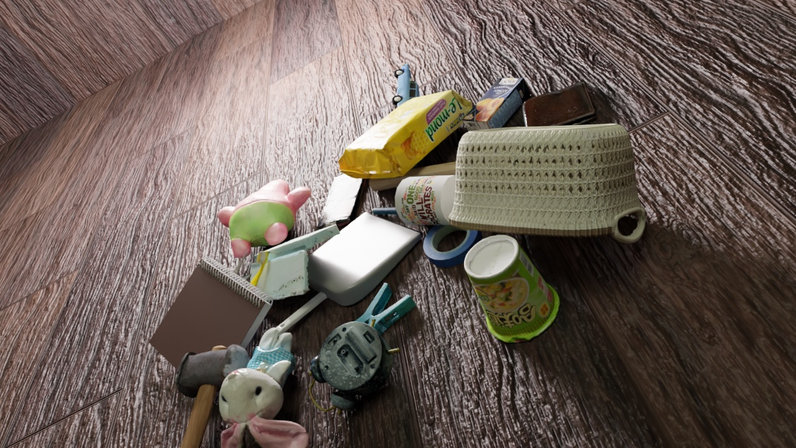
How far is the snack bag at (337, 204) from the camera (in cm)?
120.9
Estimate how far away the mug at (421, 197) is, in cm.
100.6
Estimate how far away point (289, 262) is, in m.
1.02
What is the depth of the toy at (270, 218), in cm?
123.3
